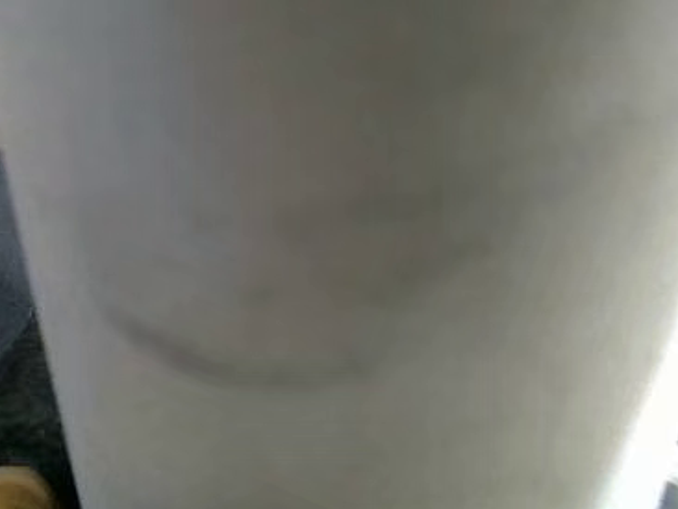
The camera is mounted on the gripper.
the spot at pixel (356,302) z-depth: 0.05 metres
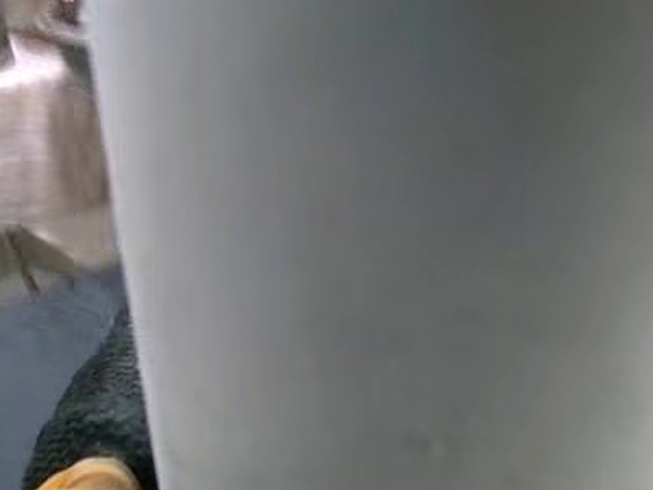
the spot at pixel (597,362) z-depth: 0.05 metres
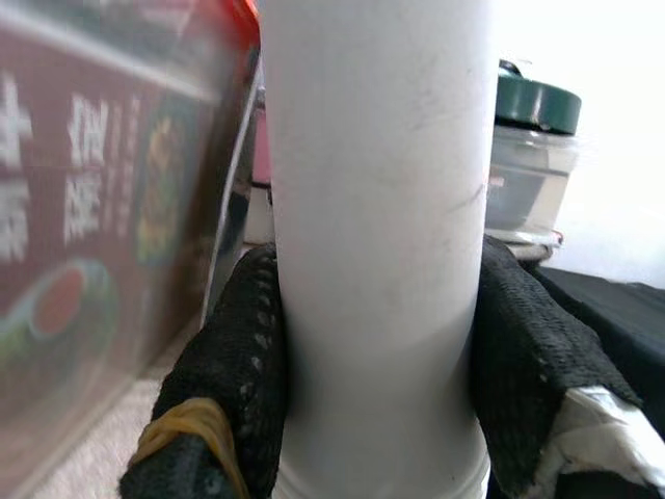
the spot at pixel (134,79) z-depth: 0.19 metres
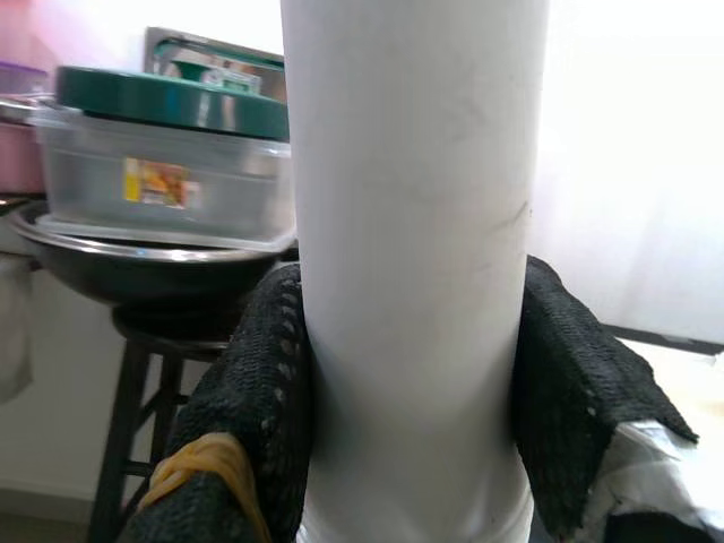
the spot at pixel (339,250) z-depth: 0.06 metres
